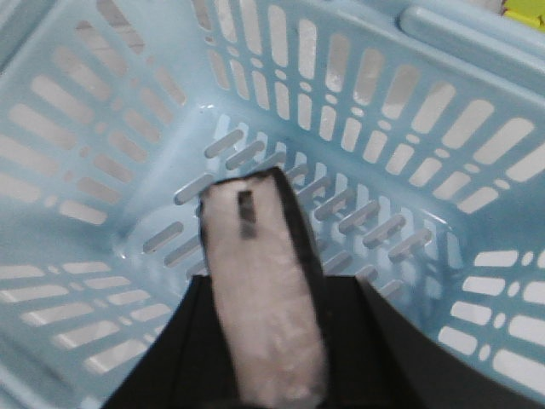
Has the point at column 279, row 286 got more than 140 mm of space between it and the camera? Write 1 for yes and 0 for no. 0
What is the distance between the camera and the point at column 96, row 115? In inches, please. Approximately 10.7 in.
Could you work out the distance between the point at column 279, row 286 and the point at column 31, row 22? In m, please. Approximately 0.198 m.
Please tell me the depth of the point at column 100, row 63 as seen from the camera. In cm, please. Roughly 25.5 cm from the viewpoint.
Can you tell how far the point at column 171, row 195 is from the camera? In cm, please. Around 35.4 cm.
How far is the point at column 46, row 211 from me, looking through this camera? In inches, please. 10.7 in.
